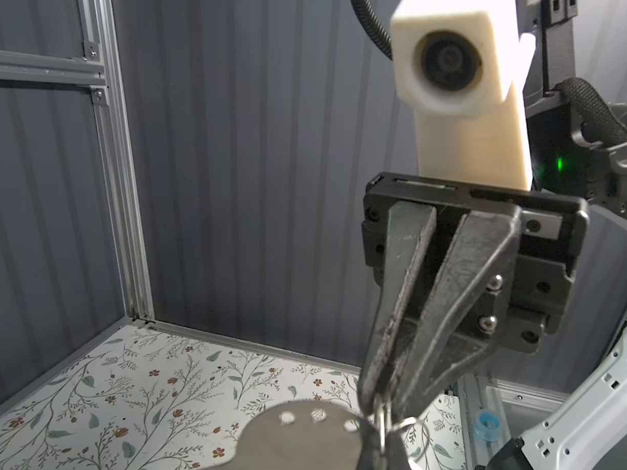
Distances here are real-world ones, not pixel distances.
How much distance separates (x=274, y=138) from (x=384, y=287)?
560mm

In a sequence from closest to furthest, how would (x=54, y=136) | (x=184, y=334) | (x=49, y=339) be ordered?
(x=54, y=136)
(x=49, y=339)
(x=184, y=334)

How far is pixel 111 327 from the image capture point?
79.7 cm

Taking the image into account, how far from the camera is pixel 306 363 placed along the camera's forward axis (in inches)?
27.75

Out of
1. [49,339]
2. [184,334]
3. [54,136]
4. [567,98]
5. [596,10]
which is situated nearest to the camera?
[567,98]

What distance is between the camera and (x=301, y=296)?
29.36 inches

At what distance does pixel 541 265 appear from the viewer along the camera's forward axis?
0.131 metres

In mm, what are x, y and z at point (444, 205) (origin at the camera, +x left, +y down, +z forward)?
(-56, -12, 139)

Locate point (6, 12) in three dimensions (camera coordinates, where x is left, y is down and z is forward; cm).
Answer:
(40.0, -27.7, 56.9)

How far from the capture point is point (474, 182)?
5.88 inches

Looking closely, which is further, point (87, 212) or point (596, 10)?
point (87, 212)

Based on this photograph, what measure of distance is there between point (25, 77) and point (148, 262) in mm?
367

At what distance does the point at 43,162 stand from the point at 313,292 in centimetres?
48.2

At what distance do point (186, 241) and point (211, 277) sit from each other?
84 millimetres

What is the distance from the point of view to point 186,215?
2.509 ft

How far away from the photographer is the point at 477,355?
5.48 inches

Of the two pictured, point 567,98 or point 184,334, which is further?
point 184,334

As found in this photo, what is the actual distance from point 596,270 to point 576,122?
20.48 inches

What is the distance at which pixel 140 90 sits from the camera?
2.316ft

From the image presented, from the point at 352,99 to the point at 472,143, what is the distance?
0.487m

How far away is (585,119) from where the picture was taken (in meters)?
0.187

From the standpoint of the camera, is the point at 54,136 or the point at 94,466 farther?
the point at 54,136

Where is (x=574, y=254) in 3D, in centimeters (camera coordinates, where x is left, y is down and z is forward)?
(-10.9, 0.7, 12.5)
